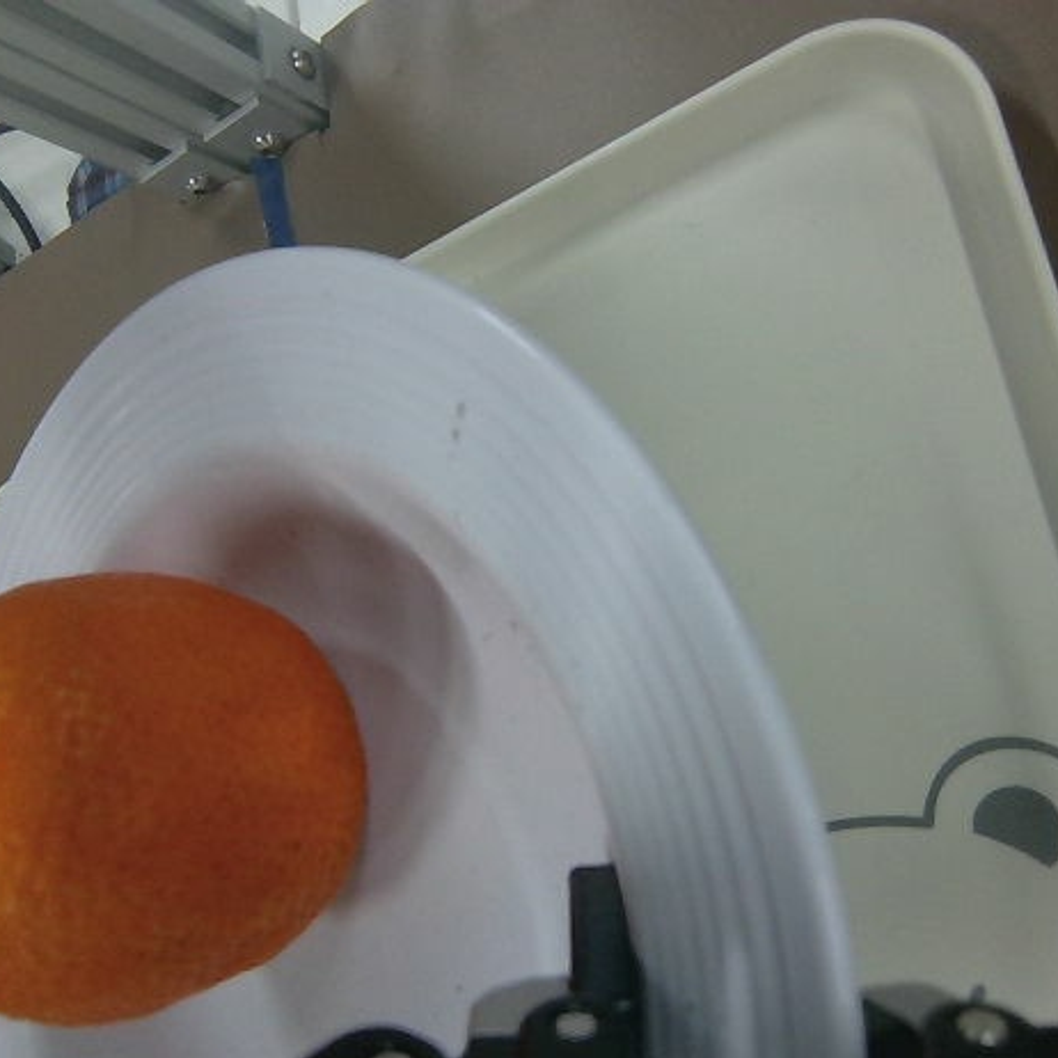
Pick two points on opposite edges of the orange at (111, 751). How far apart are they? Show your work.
Real size ≈ 7.8 cm
Opposite edges: (89, 575), (144, 1014)
Apparent size = √((144 − 89)² + (1014 − 575)²) = 442 px
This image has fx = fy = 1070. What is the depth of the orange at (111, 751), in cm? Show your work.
Depth = focal length × real size / apparent size = 1070 × 7.8 / 442 = 18.9 cm
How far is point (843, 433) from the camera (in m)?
0.232
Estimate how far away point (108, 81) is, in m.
0.290
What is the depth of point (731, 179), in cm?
25.2
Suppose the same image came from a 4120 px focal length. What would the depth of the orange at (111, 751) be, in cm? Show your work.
Depth = focal length × real size / apparent size = 4120 × 7.8 / 442 = 72.7 cm
